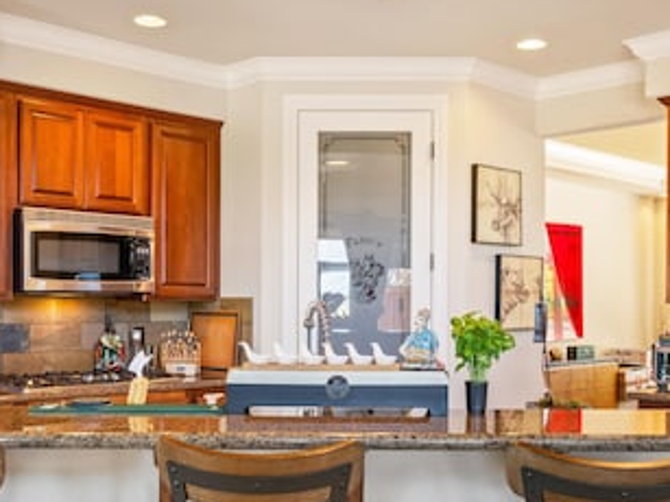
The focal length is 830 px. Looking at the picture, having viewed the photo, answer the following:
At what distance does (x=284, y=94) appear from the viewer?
189 inches

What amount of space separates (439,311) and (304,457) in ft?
10.3

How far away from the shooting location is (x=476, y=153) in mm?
4799

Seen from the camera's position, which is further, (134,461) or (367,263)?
(367,263)

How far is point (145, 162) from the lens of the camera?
467 centimetres

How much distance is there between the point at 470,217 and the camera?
15.6ft

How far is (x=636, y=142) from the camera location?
24.1 ft

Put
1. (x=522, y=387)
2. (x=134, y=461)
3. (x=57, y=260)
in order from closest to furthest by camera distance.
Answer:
1. (x=134, y=461)
2. (x=57, y=260)
3. (x=522, y=387)

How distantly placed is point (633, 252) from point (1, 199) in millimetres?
6660

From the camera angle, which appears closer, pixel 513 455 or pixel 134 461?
pixel 513 455

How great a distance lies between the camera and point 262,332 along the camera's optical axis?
187 inches

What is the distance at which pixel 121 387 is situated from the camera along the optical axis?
420 centimetres

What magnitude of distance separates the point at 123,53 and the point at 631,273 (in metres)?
6.03

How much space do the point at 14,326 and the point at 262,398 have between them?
2740 mm

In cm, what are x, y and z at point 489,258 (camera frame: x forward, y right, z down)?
(489, 90, 5)

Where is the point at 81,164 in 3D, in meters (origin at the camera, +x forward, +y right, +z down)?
(4.41, -1.33, -0.45)

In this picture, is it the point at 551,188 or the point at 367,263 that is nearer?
the point at 367,263

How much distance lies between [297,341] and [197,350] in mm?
703

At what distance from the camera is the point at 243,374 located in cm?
212

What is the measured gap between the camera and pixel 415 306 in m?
4.64

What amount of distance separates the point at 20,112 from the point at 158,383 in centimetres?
152

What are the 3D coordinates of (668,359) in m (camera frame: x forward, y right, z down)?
(4.35, 1.74, 0.57)

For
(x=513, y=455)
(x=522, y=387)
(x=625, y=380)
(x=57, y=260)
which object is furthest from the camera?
(x=625, y=380)
